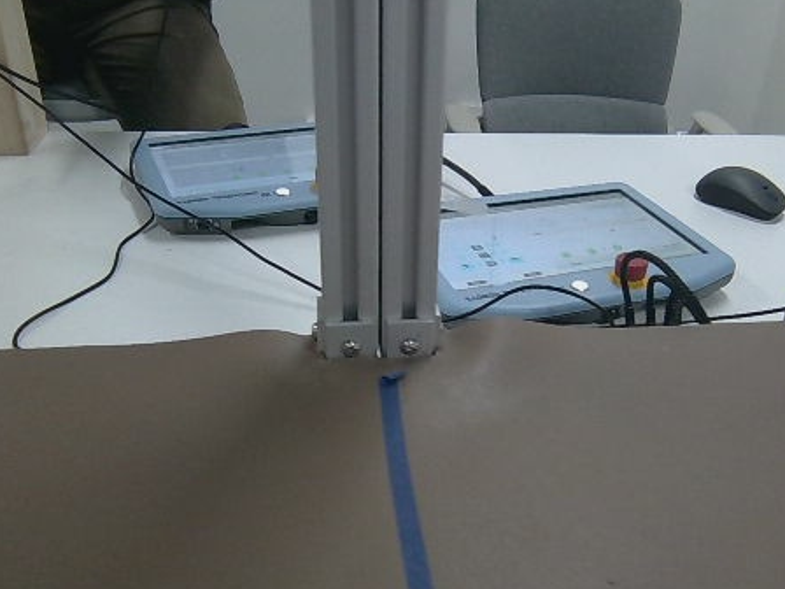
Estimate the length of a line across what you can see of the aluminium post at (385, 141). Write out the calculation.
Real span: about 6.2 cm
Edge pixels: (318, 141), (442, 141)
Apparent span = 442 - 318 = 124 px
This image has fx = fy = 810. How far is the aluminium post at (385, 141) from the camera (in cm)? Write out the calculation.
Depth = focal length * real span / apparent span = 810 * 6.2 / 124 = 40.5 cm
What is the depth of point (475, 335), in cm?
48.5
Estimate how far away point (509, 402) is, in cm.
43.4
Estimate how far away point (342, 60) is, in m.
0.390
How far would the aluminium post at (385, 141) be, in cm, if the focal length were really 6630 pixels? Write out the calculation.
Depth = focal length * real span / apparent span = 6630 * 6.2 / 124 = 331.5 cm
